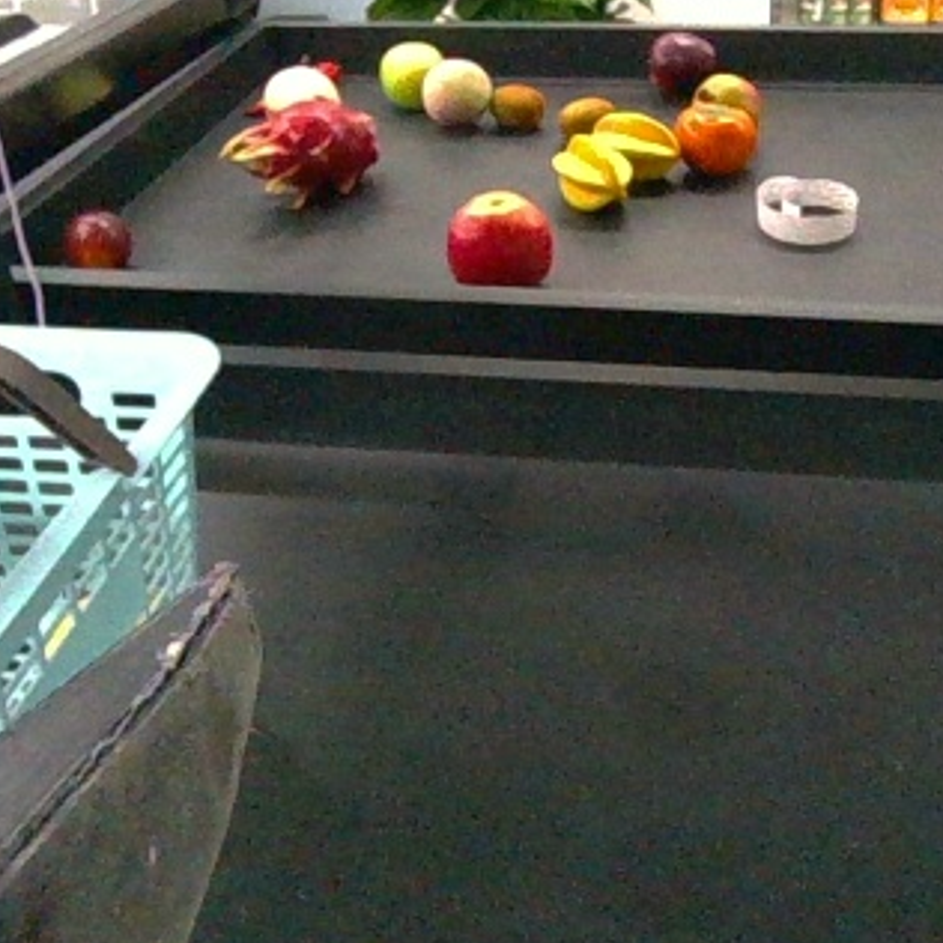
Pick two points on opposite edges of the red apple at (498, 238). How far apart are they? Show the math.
Actual size ≈ 8.9 cm
Edge pixels: (449, 238), (550, 238)
Size in the image = 550 - 449 = 101 px
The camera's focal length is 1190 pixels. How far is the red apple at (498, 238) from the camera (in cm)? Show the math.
Depth = focal length × actual size / size in the image = 1190 × 8.9 / 101 = 104.9 cm
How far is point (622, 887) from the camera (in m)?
0.575
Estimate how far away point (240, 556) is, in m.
0.777
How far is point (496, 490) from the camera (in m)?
0.826
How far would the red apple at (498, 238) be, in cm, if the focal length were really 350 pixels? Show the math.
Depth = focal length × actual size / size in the image = 350 × 8.9 / 101 = 30.8 cm
